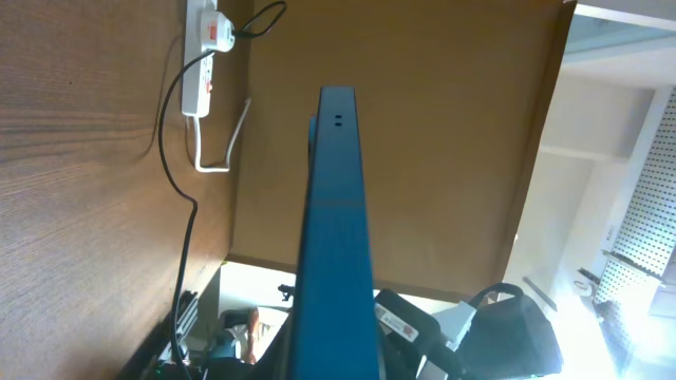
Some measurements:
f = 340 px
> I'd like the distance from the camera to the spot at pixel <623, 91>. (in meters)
Approx. 2.00 metres
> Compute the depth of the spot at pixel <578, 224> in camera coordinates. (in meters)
Approx. 2.48 metres
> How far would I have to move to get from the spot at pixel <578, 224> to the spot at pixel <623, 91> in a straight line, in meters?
Approx. 0.96 metres
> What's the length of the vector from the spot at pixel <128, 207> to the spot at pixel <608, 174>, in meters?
Approx. 2.73 metres
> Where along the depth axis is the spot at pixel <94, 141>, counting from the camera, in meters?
Approx. 0.33 metres
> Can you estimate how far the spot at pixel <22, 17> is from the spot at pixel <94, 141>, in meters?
Approx. 0.12 metres
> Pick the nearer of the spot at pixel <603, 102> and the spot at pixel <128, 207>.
The spot at pixel <128, 207>
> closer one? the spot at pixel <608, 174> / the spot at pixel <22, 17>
The spot at pixel <22, 17>
